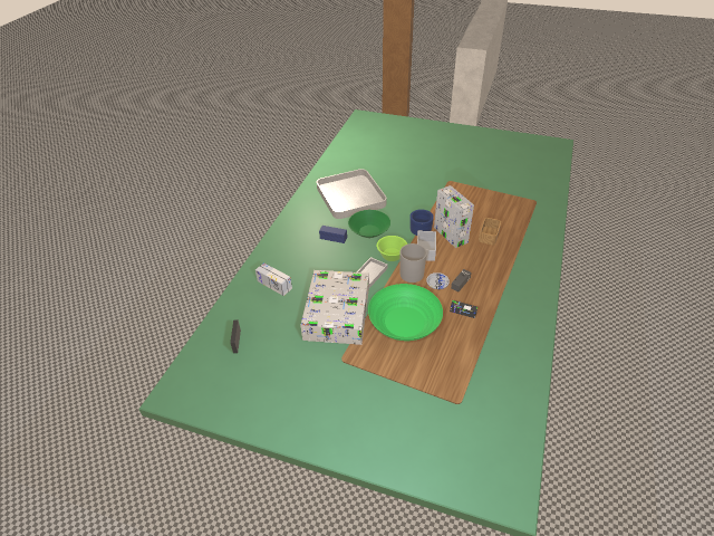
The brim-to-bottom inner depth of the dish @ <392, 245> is 3 cm.
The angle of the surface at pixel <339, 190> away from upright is 90°.
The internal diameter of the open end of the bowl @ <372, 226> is 10 cm.
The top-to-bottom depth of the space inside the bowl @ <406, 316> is 4 cm.
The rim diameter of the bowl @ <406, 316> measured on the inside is 15 cm.
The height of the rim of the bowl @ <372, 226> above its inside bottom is 3 cm.
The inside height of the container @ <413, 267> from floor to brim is 7 cm.
